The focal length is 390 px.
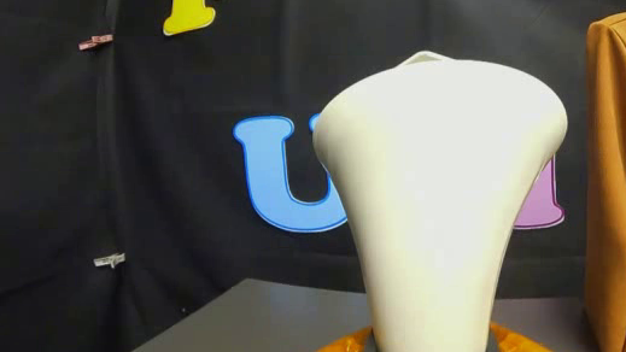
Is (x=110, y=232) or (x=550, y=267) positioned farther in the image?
(x=110, y=232)

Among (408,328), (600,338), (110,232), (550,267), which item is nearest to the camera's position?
(408,328)

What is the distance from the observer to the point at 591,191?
322 millimetres

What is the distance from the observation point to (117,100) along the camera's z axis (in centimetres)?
110.2

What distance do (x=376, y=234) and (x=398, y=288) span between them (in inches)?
0.83

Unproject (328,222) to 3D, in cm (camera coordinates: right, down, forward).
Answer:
(3.5, 13.0, 96.6)

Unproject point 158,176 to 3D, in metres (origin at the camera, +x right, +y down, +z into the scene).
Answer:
(-0.461, 0.007, 1.104)

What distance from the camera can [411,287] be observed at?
0.114m

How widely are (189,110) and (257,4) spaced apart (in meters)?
0.361

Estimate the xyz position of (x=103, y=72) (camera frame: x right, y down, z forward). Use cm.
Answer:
(-68.8, -34.1, 107.8)

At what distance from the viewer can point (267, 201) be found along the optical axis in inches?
39.80

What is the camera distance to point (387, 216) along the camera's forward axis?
0.121 metres

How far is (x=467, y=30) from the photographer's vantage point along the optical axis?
0.777m

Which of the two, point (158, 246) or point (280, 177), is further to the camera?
point (158, 246)

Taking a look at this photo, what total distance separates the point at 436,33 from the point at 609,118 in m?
0.610

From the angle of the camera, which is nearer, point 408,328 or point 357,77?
point 408,328

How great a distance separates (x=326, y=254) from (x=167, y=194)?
503 mm

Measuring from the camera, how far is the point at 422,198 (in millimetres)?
117

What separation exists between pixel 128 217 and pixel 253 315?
79.6 cm

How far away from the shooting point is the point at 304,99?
93.0 centimetres

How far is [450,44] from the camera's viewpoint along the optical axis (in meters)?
0.796

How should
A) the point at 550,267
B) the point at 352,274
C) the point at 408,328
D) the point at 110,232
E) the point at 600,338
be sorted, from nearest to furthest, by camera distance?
the point at 408,328
the point at 600,338
the point at 550,267
the point at 352,274
the point at 110,232

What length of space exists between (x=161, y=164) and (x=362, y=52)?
0.664m
